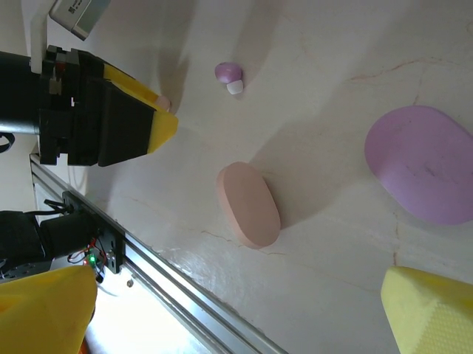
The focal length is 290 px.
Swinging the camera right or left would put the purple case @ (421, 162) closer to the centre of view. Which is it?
Right.
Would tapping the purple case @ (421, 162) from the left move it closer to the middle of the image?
No.
